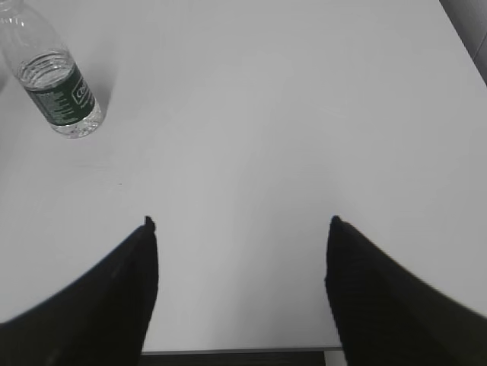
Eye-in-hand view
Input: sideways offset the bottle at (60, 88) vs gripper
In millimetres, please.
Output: left: 185 millimetres
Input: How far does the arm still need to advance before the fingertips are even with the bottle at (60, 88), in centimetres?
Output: 30.1 centimetres
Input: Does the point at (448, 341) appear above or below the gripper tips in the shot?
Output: below
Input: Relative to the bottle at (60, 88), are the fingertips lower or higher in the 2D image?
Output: lower
